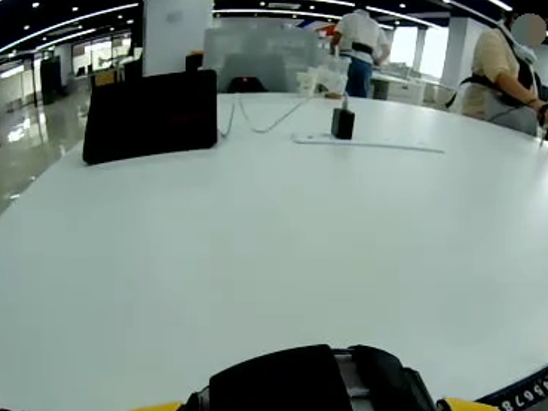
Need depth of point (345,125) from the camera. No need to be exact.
54 cm
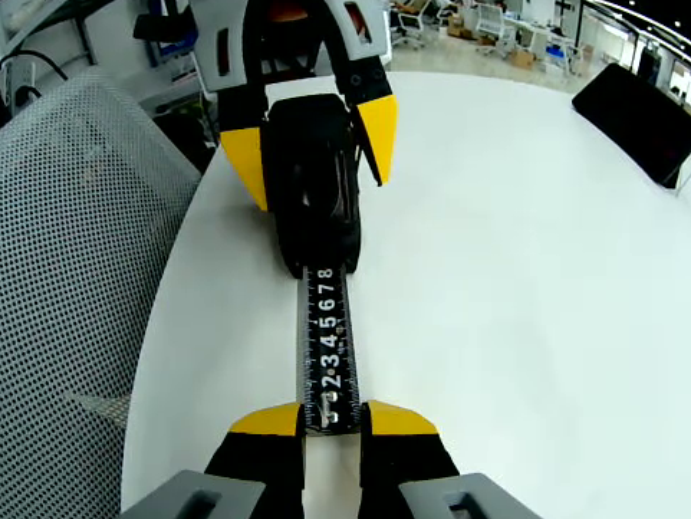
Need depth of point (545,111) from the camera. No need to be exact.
33 cm
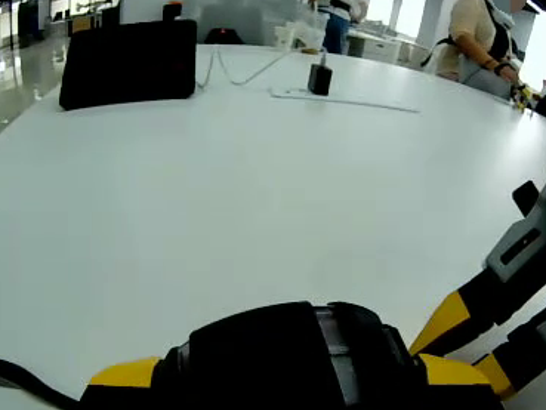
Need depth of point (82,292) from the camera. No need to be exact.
17 cm
